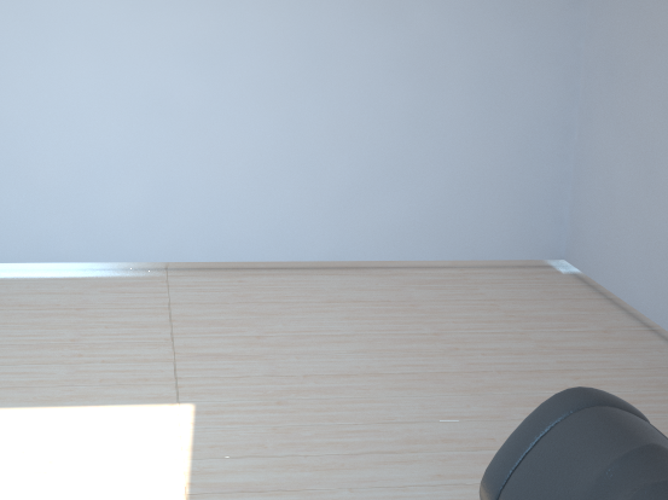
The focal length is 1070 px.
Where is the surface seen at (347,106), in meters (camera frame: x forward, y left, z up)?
(5.87, -0.07, 0.79)

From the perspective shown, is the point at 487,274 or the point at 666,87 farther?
the point at 487,274

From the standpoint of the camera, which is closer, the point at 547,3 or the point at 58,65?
the point at 58,65

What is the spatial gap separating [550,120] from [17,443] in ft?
11.8

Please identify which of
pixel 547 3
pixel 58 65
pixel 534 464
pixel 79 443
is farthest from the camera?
pixel 547 3

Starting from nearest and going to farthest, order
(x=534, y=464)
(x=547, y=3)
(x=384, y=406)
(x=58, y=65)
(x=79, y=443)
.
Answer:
(x=534, y=464) → (x=79, y=443) → (x=384, y=406) → (x=58, y=65) → (x=547, y=3)

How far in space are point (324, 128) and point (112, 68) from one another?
1185mm

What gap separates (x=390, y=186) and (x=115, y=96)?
1599 millimetres

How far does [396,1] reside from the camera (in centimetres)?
576

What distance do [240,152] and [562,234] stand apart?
194 centimetres

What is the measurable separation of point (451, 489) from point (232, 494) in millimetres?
715

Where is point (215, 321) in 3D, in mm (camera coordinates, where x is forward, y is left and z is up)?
(5078, 563, -341)

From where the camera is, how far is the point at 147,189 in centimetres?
579

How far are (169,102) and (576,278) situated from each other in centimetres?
247

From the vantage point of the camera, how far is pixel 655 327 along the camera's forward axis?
523cm

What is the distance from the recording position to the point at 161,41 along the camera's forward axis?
560 centimetres

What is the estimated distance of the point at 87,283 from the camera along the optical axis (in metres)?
5.60

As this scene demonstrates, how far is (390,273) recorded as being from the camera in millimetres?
6029

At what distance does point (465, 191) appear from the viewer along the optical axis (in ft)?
20.0

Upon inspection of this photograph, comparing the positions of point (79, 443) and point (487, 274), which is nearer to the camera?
point (79, 443)

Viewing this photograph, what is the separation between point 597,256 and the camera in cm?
587

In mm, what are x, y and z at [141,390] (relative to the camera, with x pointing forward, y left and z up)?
(4220, 760, -557)

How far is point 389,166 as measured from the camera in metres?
5.99
